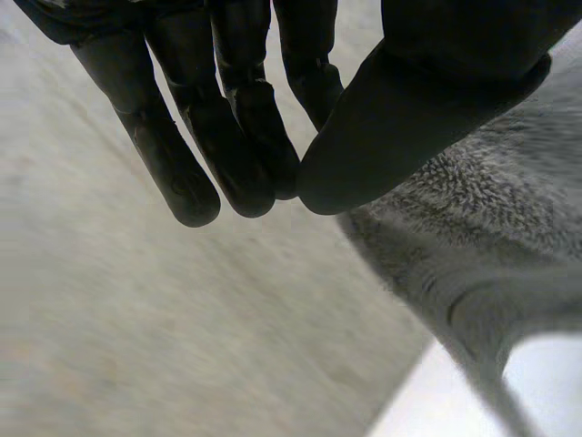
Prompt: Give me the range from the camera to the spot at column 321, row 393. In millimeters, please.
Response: About 668 millimeters.

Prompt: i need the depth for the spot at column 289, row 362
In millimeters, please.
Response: About 667 millimeters.

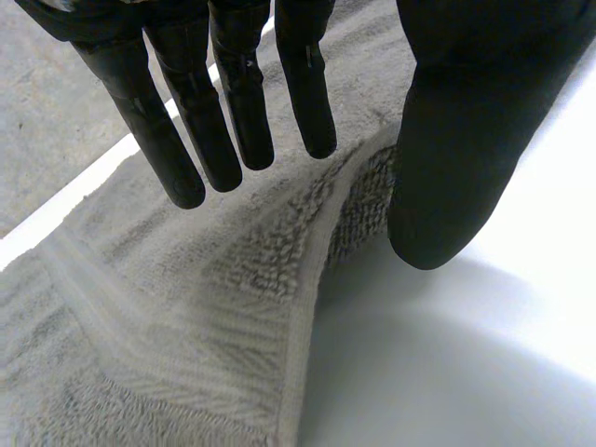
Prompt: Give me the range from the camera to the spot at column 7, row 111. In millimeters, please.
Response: About 520 millimeters.

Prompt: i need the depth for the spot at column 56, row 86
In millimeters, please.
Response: About 547 millimeters.

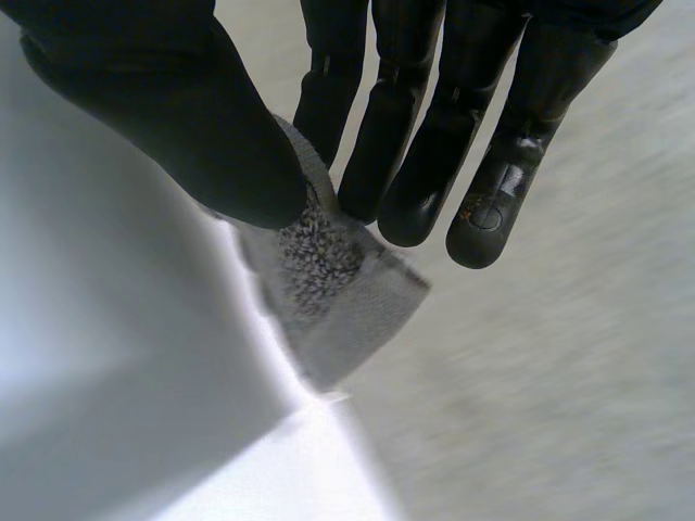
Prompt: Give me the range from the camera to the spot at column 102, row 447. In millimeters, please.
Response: About 338 millimeters.

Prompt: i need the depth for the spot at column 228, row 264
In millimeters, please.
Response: About 651 millimeters.

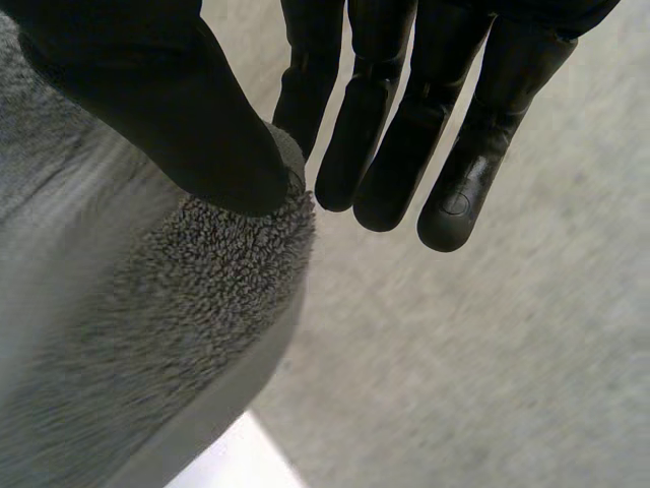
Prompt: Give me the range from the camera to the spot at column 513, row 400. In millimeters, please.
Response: About 608 millimeters.

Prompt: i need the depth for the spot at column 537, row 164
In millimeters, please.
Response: About 589 millimeters.

